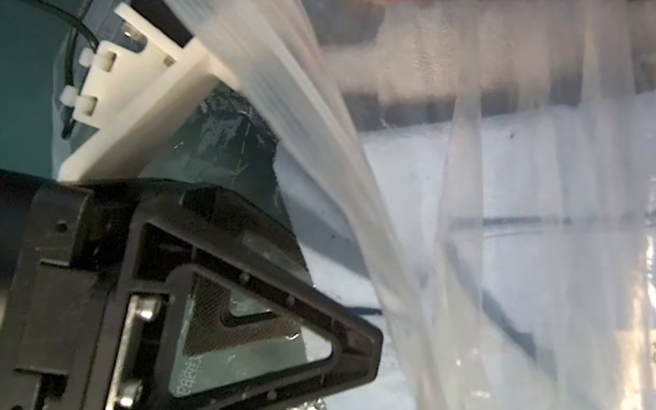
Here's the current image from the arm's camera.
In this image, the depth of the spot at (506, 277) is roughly 18cm.
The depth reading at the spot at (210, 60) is 17cm.
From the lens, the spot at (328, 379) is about 19cm away.
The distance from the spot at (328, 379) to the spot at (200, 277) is 5cm.
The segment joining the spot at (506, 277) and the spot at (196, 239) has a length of 10cm.
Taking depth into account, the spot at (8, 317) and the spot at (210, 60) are 9cm apart.
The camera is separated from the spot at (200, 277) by 19cm.
